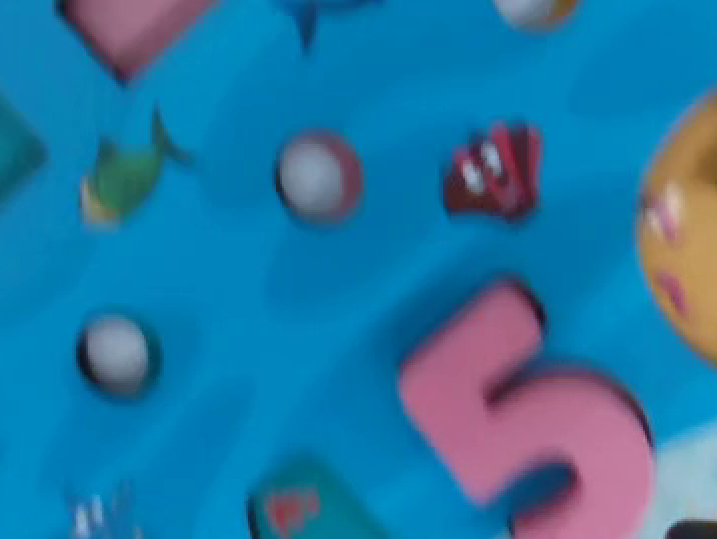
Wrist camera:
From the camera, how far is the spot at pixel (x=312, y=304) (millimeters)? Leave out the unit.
172
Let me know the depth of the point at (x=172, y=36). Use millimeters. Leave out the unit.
167
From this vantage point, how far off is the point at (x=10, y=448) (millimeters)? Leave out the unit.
180
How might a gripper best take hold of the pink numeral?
By its outer side edges
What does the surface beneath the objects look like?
It is a blue surface decorated with cartoon sea creatures.
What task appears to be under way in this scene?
The task is unclear, but it may involve handling or placing the colourful shaped pieces.
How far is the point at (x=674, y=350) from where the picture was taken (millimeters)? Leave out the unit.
167
